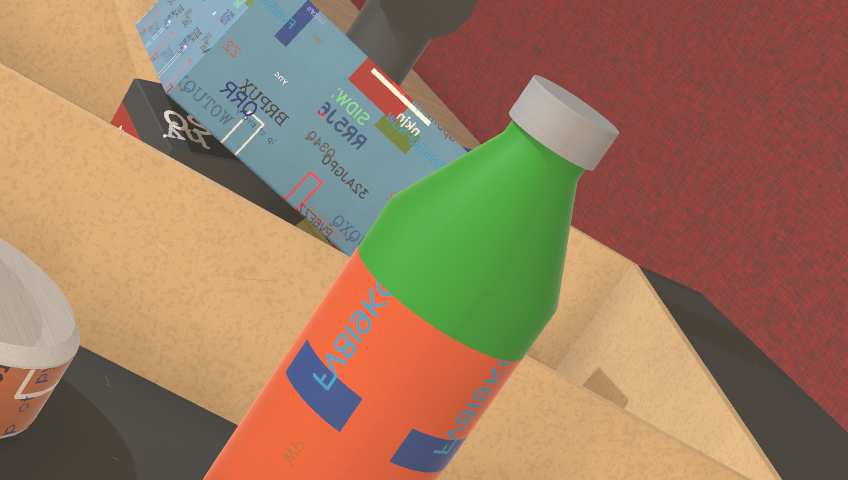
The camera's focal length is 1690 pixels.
The depth of the point at (x=649, y=118) is 437.1 centimeters.
The depth of the bottle located at (x=429, y=309) is 47.9 centimeters.
The depth of the box located at (x=296, y=106) is 61.5 centimeters.
The depth of the point at (x=631, y=457) is 64.5 centimeters.
The depth of the point at (x=239, y=113) is 61.2 centimeters.
